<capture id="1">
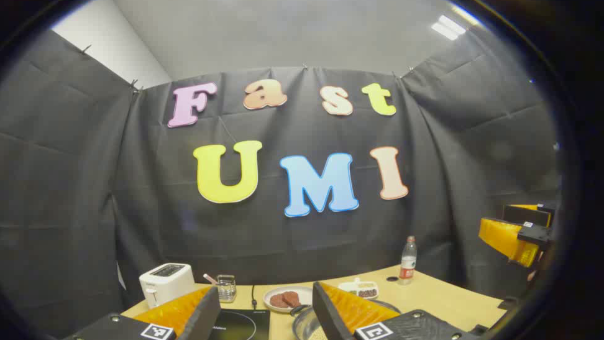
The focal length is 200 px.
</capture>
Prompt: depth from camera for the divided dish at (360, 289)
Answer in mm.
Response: 651 millimetres

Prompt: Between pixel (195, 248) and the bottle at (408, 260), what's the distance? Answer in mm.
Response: 1002 millimetres

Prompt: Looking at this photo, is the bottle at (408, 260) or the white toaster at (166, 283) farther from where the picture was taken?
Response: The bottle

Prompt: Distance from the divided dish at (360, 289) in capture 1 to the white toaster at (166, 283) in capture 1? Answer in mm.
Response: 731 millimetres

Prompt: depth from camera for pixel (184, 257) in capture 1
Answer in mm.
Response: 781 millimetres

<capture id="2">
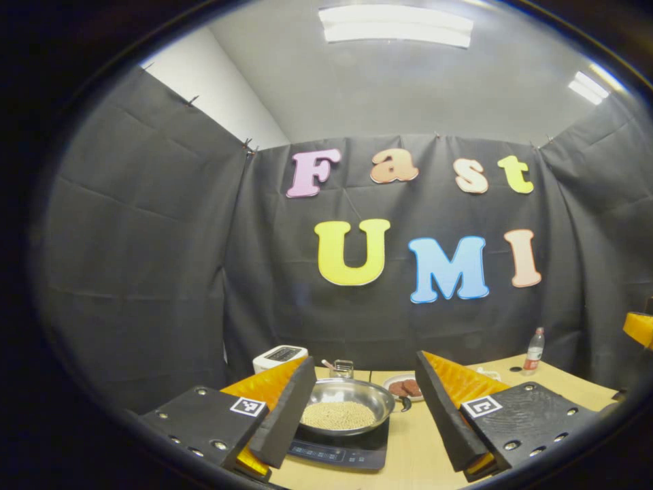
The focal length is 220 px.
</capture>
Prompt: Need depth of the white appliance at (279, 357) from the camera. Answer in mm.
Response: 675 millimetres

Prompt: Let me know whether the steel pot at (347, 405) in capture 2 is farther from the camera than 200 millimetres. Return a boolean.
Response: True

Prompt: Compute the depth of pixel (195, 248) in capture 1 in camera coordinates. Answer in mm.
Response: 807 millimetres

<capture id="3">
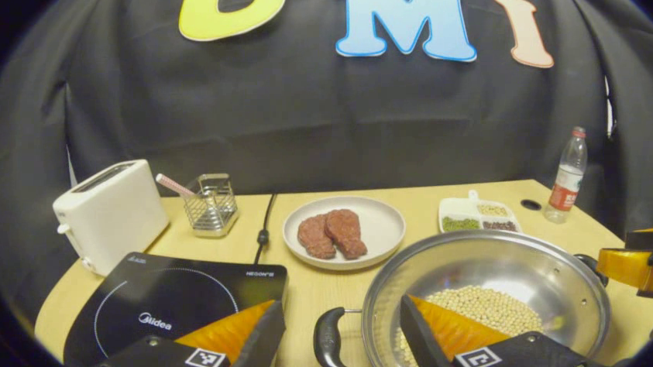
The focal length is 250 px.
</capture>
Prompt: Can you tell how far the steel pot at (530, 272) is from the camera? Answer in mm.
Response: 230 millimetres

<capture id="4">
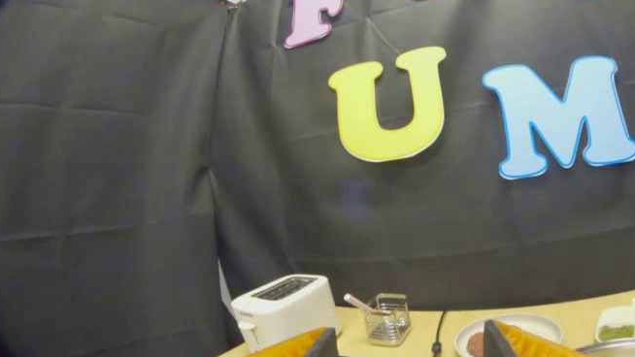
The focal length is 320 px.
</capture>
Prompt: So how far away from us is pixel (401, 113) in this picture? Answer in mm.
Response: 811 millimetres

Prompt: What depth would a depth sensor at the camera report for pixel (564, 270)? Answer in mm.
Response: 565 millimetres

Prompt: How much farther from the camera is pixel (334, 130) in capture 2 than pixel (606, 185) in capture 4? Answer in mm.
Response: 2056 millimetres

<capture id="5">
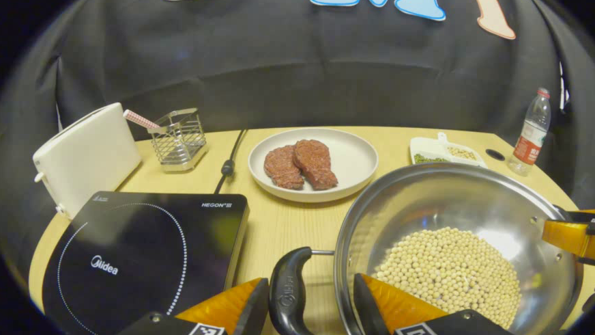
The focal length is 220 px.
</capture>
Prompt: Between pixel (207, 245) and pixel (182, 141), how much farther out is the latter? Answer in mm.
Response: 202 millimetres

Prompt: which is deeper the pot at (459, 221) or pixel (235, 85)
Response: Pixel (235, 85)

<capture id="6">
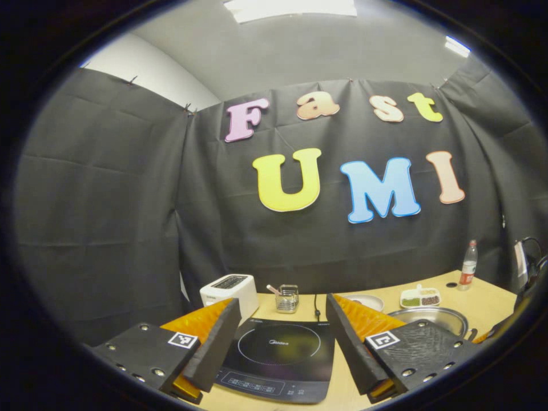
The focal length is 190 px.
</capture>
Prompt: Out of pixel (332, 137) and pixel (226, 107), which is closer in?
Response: Pixel (332, 137)

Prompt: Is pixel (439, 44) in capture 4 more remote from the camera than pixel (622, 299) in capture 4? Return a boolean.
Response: True

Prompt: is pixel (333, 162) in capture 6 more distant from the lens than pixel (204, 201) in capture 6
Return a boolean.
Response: False

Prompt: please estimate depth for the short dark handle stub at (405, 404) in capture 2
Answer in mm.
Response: 481 millimetres

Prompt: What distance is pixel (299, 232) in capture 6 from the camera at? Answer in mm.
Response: 860 millimetres

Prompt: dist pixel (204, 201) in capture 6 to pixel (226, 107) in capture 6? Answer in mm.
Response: 821 millimetres

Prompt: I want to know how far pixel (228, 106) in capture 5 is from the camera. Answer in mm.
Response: 554 millimetres

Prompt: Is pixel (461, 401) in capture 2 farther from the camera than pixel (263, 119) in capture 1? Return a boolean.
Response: False

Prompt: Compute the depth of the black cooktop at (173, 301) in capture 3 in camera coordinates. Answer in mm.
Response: 222 millimetres

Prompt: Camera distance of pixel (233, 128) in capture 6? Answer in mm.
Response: 1079 millimetres

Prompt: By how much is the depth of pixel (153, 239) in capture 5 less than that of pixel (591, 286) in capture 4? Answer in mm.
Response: 343 millimetres

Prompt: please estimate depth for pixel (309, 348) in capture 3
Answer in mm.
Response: 229 millimetres

